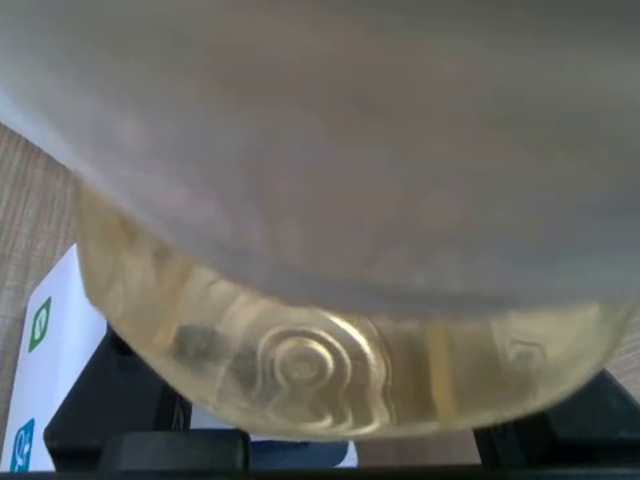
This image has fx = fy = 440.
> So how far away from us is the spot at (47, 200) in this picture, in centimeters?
18.3
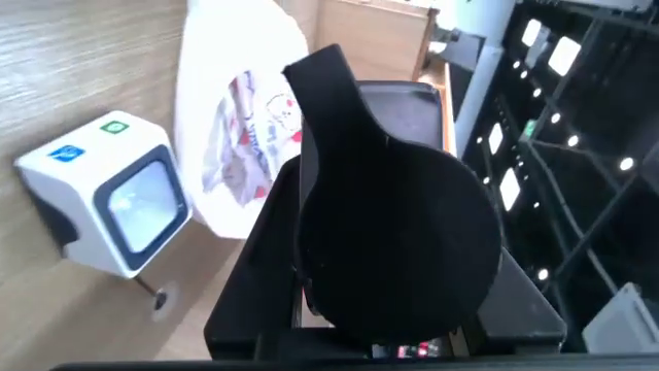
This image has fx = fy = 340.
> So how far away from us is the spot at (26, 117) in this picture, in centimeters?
22.8
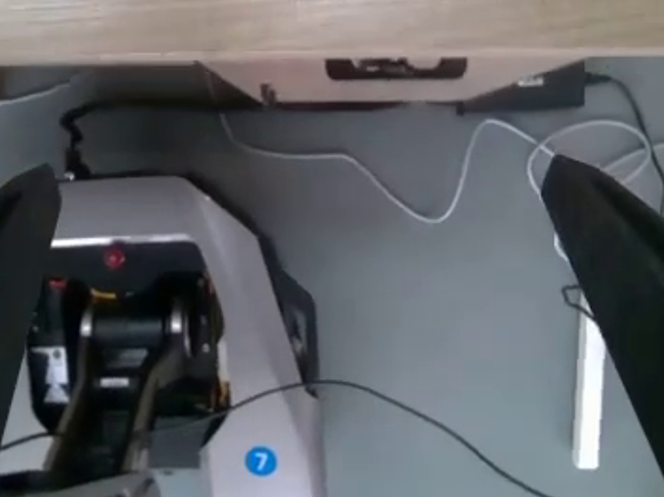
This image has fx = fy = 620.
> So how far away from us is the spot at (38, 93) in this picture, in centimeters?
104.4
